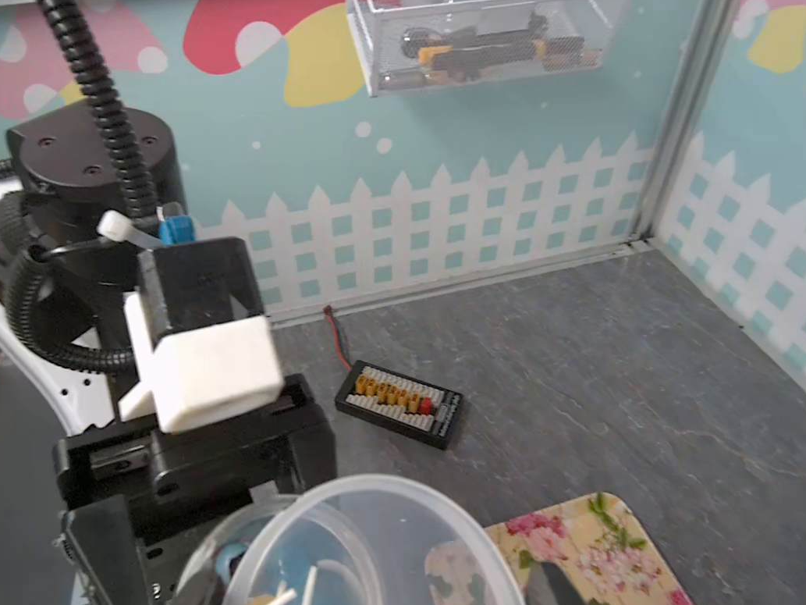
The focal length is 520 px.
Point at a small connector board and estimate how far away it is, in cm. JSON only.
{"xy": [386, 398], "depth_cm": 63.3}
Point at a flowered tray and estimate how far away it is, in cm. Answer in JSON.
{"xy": [589, 535], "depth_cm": 51.8}
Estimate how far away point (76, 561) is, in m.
0.176
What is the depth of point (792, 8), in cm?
61.3
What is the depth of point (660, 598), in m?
0.475
